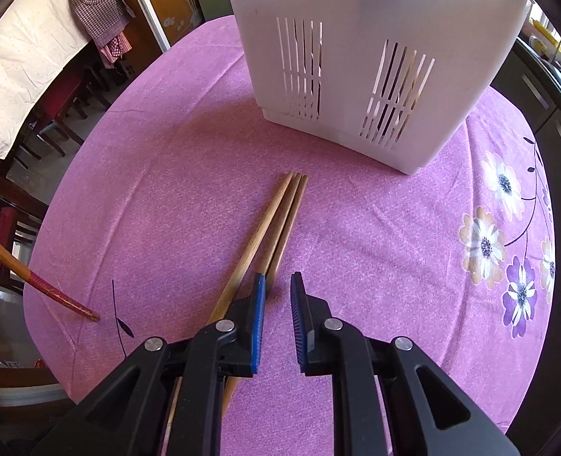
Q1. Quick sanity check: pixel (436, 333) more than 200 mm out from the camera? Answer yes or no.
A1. no

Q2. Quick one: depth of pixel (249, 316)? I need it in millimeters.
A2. Close to 87 mm.

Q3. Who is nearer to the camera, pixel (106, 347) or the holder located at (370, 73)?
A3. It's the holder located at (370, 73).

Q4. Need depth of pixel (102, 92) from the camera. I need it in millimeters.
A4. Estimated at 1391 mm.

